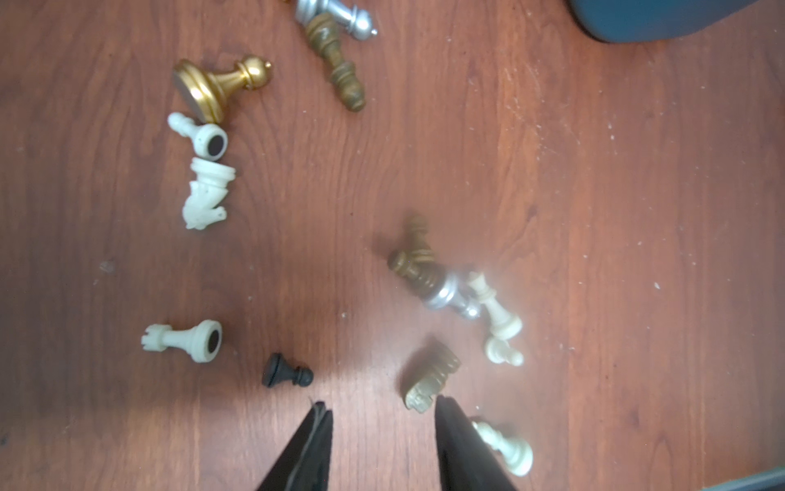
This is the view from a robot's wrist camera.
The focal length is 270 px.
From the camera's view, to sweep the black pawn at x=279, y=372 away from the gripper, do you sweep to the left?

Yes

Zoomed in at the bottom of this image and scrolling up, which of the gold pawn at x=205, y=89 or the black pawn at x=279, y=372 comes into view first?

The black pawn

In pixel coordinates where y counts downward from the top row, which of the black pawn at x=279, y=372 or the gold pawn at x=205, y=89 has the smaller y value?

The gold pawn

